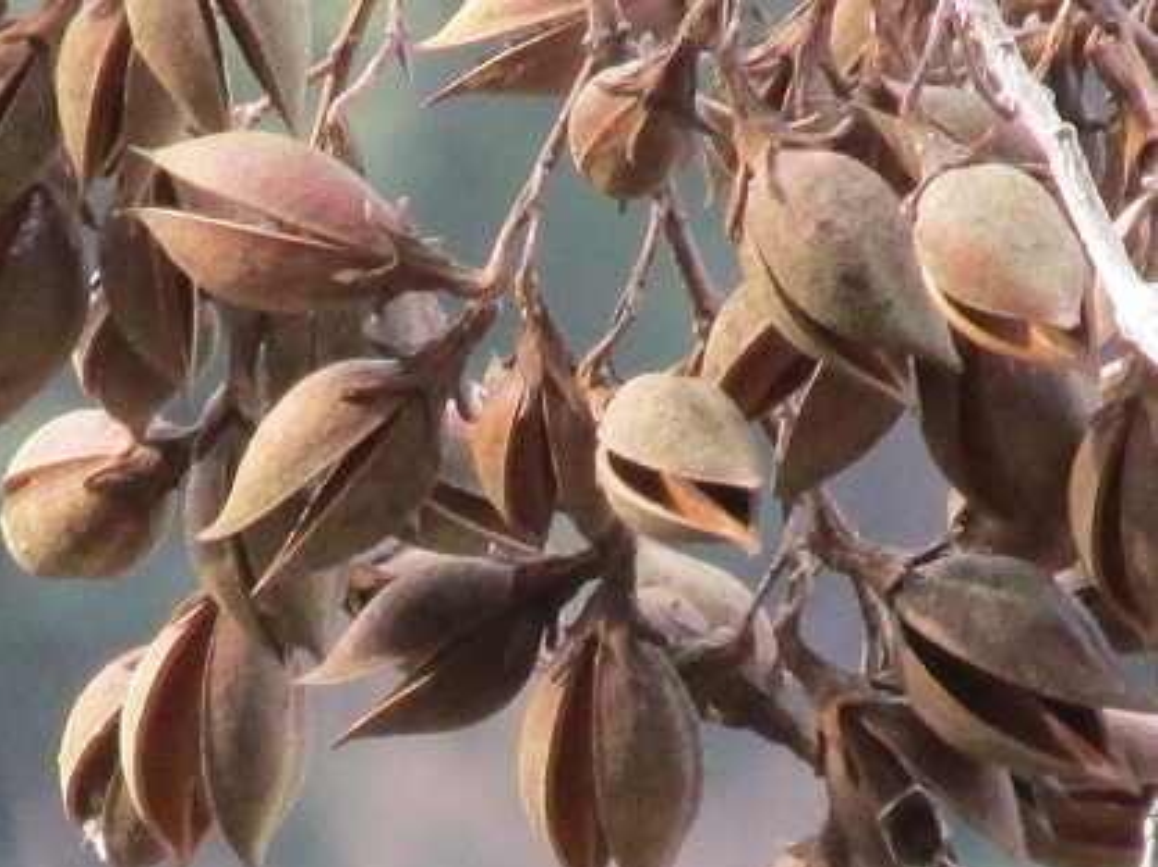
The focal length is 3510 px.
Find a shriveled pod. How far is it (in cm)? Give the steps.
Pixel: (286, 225)
Edge pixels: (148, 159), (469, 281)
Apparent size = √((469 − 148)² + (281 − 159)²) = 343 px
Physical size ≈ 3.9 cm
Distance = focal length × physical size / apparent size = 3510 × 3.9 / 343 = 39.9 cm
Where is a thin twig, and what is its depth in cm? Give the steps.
Pixel: (630, 292)
Edge pixels: (588, 383), (669, 192)
Apparent size = √((669 − 588)² + (383 − 192)²) = 207 px
Physical size ≈ 2.6 cm
Distance = focal length × physical size / apparent size = 3510 × 2.6 / 207 = 44.1 cm
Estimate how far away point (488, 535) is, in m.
0.429
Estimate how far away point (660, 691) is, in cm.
40.9
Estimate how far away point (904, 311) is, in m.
0.368
